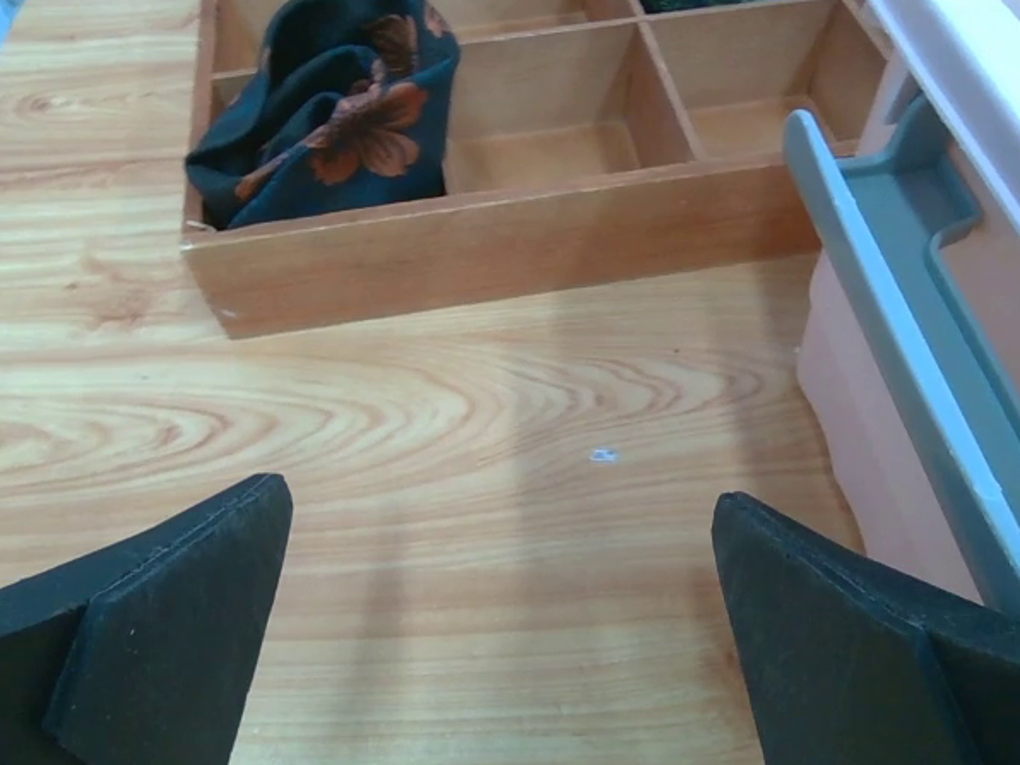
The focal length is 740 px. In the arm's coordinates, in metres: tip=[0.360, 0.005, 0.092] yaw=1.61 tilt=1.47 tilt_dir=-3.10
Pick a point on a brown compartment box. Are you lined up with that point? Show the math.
Brown compartment box: at (620, 180)
Where the gripper would land if it went straight down: (517, 626)
Gap right in the image ≈ 0.035 m
Gap up in the image ≈ 0.129 m
Image right, in the arm's axes = (cos(yaw), sin(yaw)) = (cos(1.61), sin(1.61)) = (-0.039, 0.999)
Image up, in the arm's axes = (-sin(yaw), cos(yaw)) = (-0.999, -0.039)
Move = gap right · image right + gap up · image up = 0.035 · (-0.039, 0.999) + 0.129 · (-0.999, -0.039) = (-0.130, 0.030) m
New position = tip + move = (0.360, 0.005) + (-0.130, 0.030) = (0.230, 0.035) m
Length of the move = √((-0.130)² + 0.030²) = 0.133 m
Lined up (within 0.02 m)? 0.133 ≥ 0.02, so no
